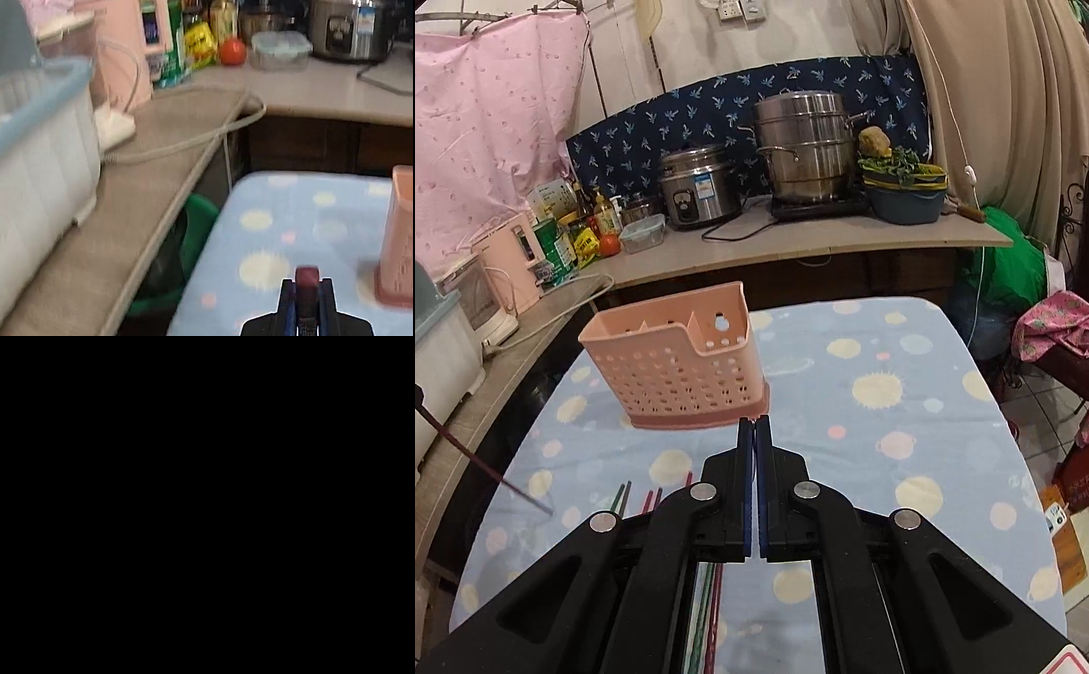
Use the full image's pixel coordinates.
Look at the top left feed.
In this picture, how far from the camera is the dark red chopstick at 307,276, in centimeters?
11.4
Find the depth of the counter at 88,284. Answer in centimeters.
35.4
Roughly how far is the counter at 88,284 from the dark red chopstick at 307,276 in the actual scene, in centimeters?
30.4
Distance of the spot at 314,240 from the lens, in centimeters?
44.2
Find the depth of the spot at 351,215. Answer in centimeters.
46.9
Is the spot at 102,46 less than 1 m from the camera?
yes
